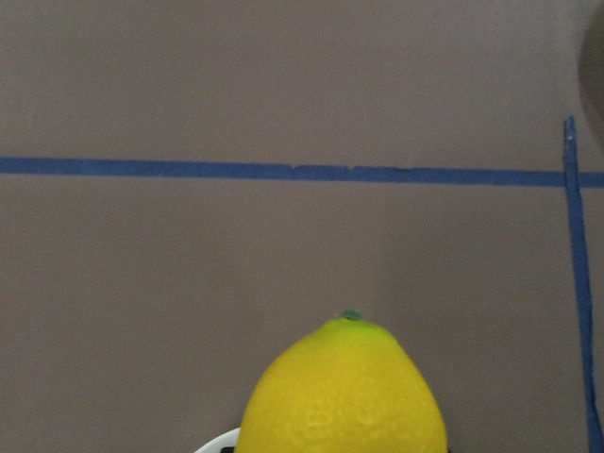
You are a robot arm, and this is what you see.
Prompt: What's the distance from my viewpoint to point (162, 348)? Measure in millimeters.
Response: 241 mm

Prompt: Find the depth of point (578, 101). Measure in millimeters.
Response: 270 mm

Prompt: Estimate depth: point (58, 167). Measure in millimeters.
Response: 252 mm

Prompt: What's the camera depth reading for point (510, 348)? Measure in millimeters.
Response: 246 mm

